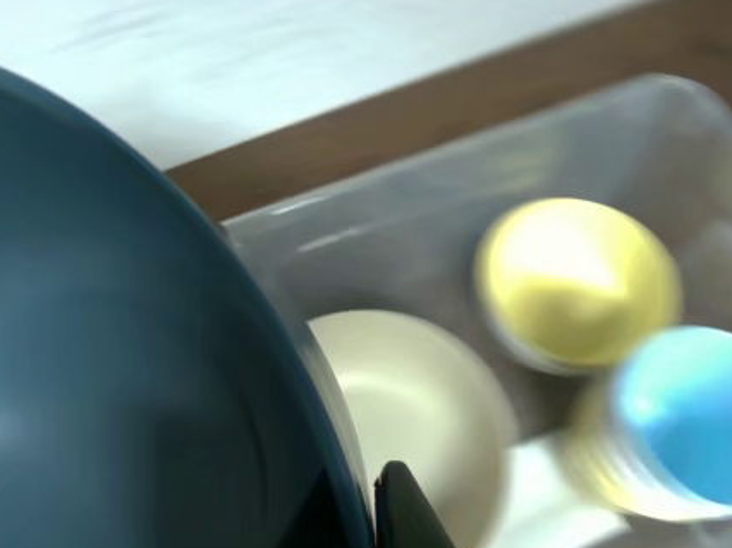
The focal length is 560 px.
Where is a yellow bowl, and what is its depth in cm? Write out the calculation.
Location: (576, 272)
Endpoints: (495, 331), (646, 230)
Apparent size = √((646 − 495)² + (331 − 230)²) = 182 px
Actual size ≈ 12.4 cm
Distance from the camera = focal length × actual size ÷ apparent size = 560 × 12.4 ÷ 182 = 38.2 cm
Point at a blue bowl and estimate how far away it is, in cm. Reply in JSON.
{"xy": [720, 421], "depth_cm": 28.1}
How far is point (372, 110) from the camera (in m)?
0.521
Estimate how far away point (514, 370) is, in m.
0.405
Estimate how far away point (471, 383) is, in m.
0.348
